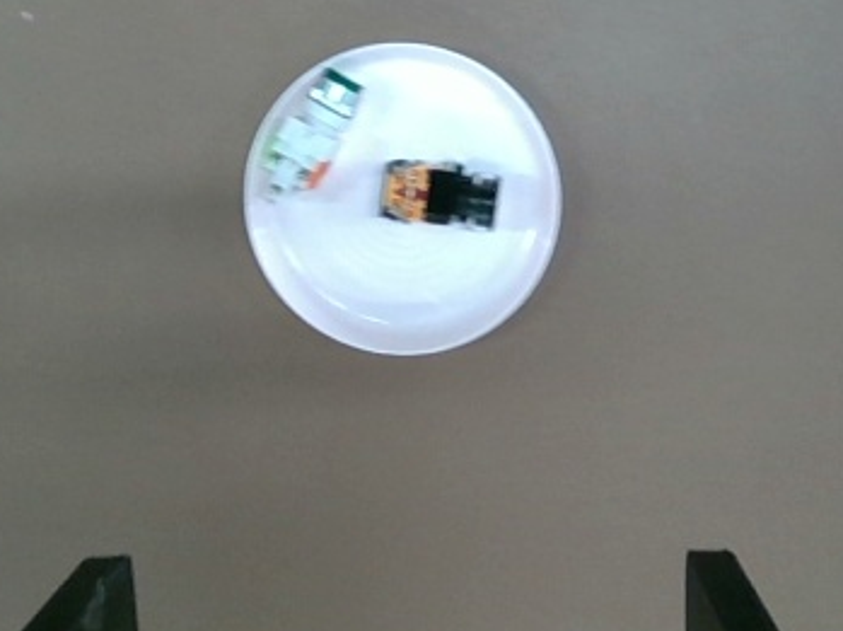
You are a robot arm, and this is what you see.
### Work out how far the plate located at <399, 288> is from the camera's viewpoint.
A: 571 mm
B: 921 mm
A: 571 mm

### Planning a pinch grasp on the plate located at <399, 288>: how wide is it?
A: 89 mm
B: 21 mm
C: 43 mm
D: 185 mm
D: 185 mm

